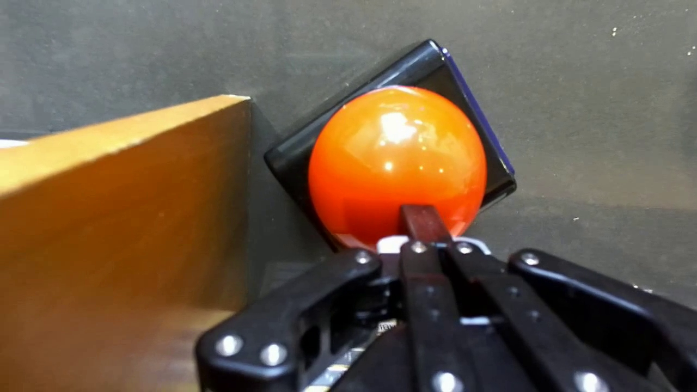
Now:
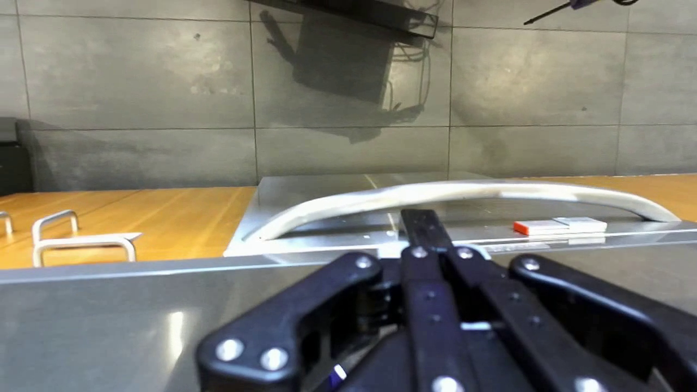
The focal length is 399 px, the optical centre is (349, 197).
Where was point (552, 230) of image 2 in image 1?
out of view
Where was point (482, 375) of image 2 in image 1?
on the gripper
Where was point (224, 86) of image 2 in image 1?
out of view
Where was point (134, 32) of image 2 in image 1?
out of view
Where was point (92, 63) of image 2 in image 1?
out of view
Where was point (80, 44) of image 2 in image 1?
out of view
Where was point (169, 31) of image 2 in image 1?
out of view
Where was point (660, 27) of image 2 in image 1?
out of view
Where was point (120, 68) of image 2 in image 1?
out of view
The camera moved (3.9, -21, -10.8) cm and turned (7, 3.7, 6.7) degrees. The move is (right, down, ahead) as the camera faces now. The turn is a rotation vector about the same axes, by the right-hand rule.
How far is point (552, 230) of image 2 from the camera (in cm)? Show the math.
Match in image 1: out of view, so can't triangulate
Depth by eye ≈ 45.0 cm
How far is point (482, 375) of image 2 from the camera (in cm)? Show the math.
Match in image 1: it moves with the camera, so can't triangulate
Depth by eye ≈ 8.1 cm
